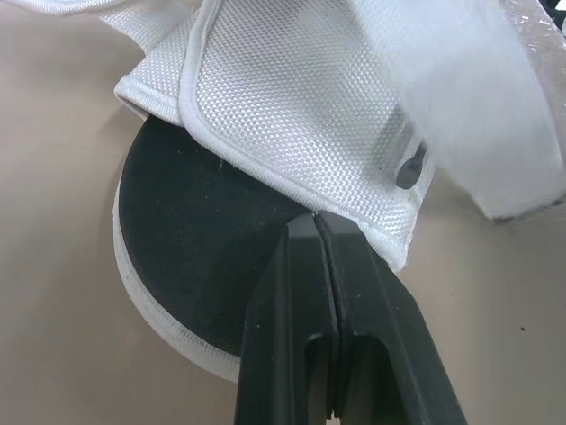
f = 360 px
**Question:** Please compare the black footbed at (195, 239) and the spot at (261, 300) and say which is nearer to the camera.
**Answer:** the spot at (261, 300)

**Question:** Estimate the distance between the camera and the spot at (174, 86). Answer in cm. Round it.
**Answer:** 11 centimetres

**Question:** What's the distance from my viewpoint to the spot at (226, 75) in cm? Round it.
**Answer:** 11 centimetres

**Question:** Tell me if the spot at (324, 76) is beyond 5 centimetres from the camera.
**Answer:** yes

